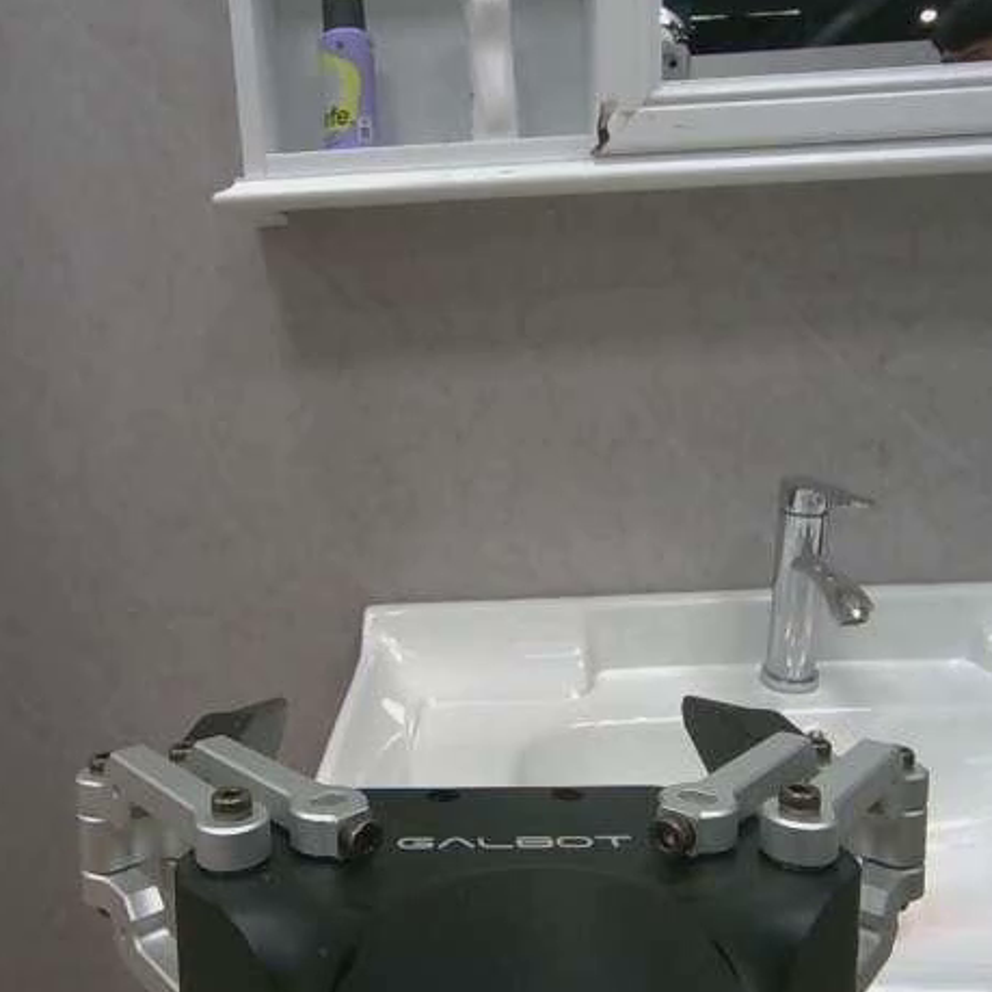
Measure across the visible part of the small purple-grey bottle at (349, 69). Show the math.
Real size ~ 4.1 cm
Endpoints: (323, 71), (375, 68)
Size in pixels = sqrt((375 - 323)**2 + (71 - 68)**2) = 52 px
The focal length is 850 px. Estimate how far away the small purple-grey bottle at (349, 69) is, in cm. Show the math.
Distance = focal length * real size / size in pixels = 850 * 4.1 / 52 = 67.0 cm
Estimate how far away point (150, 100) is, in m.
0.738
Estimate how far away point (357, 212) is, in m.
0.751
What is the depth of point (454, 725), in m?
0.735
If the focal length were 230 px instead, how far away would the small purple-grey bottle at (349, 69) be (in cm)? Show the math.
Distance = focal length * real size / size in pixels = 230 * 4.1 / 52 = 18.1 cm
